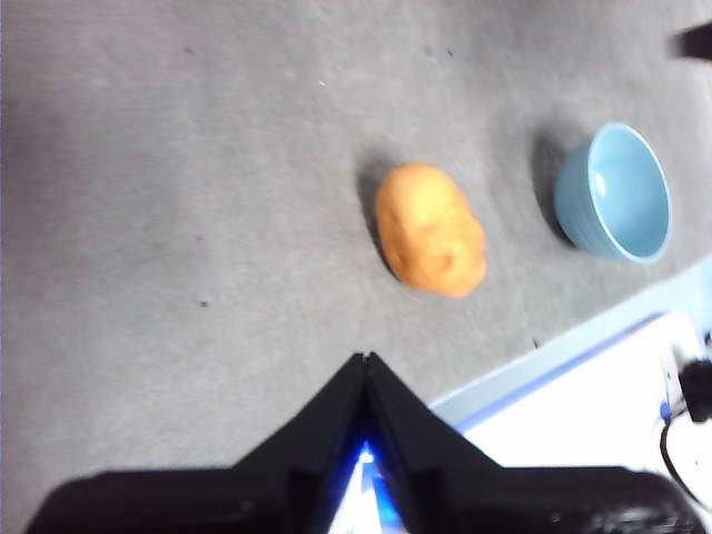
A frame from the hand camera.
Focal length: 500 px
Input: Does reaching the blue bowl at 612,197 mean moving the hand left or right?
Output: Right
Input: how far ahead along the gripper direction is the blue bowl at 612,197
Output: 37.7 centimetres
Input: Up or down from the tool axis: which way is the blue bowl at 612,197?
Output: Down
